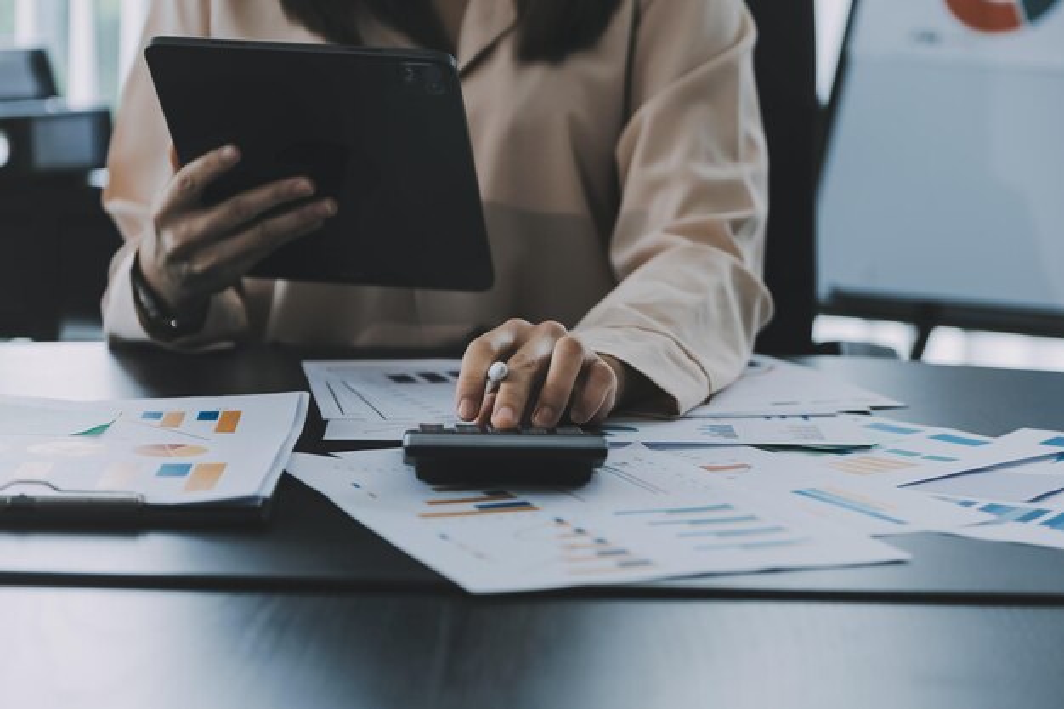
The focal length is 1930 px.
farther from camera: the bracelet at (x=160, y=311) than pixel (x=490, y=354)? Yes.
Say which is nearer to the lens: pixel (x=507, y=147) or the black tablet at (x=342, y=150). The black tablet at (x=342, y=150).
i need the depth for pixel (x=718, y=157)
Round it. 1.5m.
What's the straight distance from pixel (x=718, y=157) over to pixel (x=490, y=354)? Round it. 0.4m.
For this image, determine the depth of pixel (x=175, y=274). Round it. 1.4m.
